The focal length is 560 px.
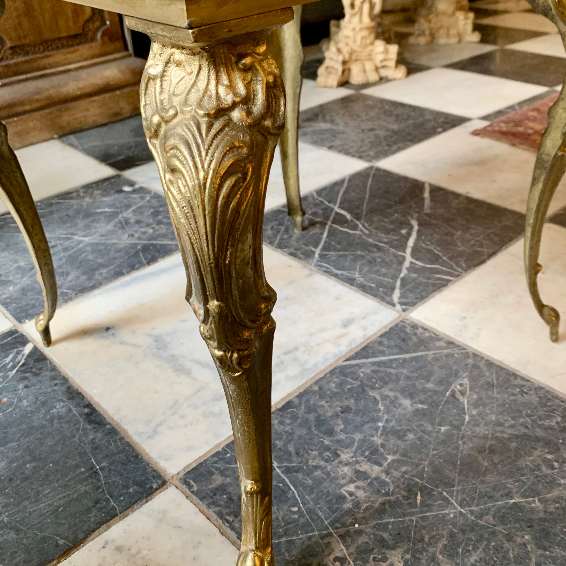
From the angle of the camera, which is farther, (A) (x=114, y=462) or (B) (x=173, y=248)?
(B) (x=173, y=248)

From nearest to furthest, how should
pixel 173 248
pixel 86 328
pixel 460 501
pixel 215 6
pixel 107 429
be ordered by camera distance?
1. pixel 215 6
2. pixel 460 501
3. pixel 107 429
4. pixel 86 328
5. pixel 173 248

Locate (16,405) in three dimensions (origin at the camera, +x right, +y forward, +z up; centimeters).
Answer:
(-35, 73, -16)

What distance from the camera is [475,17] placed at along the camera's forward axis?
103 inches

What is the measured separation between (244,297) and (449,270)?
652mm

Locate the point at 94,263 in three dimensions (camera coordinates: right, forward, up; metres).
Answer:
(-0.34, 1.03, 0.04)

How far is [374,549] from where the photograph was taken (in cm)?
55

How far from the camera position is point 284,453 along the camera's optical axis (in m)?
0.65

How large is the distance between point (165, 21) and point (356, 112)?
1414 millimetres

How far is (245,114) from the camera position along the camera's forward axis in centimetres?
34

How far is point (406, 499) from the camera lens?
0.59 meters

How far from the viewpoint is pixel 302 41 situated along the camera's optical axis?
232cm

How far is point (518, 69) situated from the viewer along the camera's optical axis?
1.90 m

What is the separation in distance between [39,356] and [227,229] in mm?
575

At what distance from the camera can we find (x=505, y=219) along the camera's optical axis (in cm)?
110

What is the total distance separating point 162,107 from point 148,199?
91 centimetres

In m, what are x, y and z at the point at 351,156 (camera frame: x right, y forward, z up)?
(0.17, 1.39, 0.31)

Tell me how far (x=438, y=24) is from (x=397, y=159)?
125 centimetres

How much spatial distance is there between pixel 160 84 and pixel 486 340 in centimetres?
62

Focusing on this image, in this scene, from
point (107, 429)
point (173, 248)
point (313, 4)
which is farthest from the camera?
point (313, 4)

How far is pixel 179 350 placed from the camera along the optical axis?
816 millimetres

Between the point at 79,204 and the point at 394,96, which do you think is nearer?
the point at 79,204
